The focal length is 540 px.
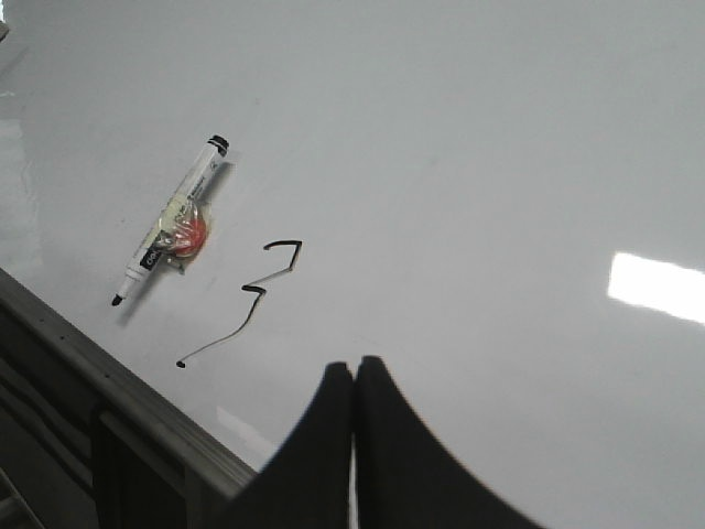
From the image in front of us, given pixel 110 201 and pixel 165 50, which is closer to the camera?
pixel 110 201

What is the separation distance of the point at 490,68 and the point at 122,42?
40.7 cm

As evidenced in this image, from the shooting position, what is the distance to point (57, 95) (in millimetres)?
577

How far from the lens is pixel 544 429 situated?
249 millimetres

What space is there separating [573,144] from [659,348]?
0.122 meters

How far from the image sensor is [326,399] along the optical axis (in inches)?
3.69

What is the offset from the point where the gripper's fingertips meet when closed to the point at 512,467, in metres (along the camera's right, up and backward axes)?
(0.070, -0.066, -0.130)

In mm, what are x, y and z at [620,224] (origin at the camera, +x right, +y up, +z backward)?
(134, 14, -276)

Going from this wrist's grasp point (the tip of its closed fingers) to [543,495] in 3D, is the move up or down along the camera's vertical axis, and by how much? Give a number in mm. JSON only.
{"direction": "down", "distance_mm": 74}

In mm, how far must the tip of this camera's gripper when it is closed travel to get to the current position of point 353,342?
190

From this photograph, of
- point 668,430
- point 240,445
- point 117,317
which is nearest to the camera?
point 668,430

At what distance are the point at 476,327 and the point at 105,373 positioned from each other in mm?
245

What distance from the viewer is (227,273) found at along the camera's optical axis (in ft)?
1.206

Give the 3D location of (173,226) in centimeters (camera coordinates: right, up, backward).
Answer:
(-12.9, 1.9, -38.0)

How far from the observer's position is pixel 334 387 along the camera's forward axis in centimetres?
9.9

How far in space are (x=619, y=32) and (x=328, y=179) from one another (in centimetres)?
20.0

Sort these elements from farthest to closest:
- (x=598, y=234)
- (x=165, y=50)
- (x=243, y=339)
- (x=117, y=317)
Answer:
(x=165, y=50), (x=117, y=317), (x=243, y=339), (x=598, y=234)

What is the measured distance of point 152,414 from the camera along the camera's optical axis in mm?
323

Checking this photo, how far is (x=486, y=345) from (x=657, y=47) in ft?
0.658

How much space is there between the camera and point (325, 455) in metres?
0.077

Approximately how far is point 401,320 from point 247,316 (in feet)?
0.343

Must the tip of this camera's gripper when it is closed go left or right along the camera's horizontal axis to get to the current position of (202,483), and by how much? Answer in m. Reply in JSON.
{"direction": "left", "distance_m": 0.085}

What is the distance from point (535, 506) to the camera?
0.237 m

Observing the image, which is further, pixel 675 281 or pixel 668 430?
pixel 675 281

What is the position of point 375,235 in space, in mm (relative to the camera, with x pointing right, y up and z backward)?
(11, 11, -333)

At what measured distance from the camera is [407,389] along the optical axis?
28.2 cm

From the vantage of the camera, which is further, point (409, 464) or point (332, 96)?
point (332, 96)
